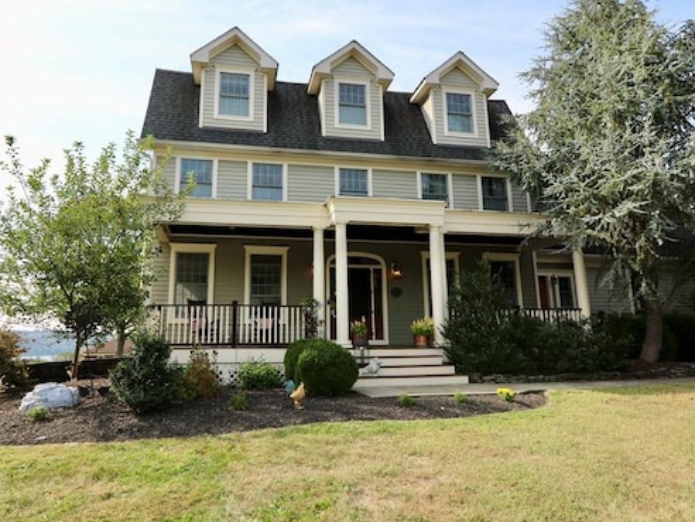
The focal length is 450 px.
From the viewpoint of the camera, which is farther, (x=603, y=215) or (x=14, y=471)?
(x=603, y=215)

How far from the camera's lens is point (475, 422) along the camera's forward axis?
6.29 metres

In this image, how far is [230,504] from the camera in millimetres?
3657

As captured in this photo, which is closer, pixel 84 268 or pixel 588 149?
pixel 84 268

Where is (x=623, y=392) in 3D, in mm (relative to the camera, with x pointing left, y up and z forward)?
(-4921, -2352, 8479)

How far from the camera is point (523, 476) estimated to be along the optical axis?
4351mm

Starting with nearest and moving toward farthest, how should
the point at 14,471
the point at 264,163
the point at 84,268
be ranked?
the point at 14,471 → the point at 84,268 → the point at 264,163

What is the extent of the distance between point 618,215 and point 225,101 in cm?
1053

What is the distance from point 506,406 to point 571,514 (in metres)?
3.80

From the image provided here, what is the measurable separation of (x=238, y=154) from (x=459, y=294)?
7024 mm

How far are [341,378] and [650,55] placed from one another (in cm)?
1018

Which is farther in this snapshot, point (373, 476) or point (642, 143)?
point (642, 143)

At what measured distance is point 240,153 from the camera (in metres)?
12.3

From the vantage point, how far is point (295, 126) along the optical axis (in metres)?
13.4

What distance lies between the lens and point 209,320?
10095 millimetres

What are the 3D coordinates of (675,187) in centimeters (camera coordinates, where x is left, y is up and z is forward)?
(-686, 156, 997)

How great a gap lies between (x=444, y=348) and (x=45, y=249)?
8.40 m

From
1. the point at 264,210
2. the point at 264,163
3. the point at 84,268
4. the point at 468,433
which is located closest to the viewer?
the point at 468,433

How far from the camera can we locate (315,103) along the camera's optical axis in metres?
14.3

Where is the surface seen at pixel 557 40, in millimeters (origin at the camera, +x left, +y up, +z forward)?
(-5847, 6211, 12988)

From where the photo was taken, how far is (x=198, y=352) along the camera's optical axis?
9036 millimetres

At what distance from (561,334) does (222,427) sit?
8.34m

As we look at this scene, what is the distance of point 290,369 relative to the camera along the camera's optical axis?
8.66 meters
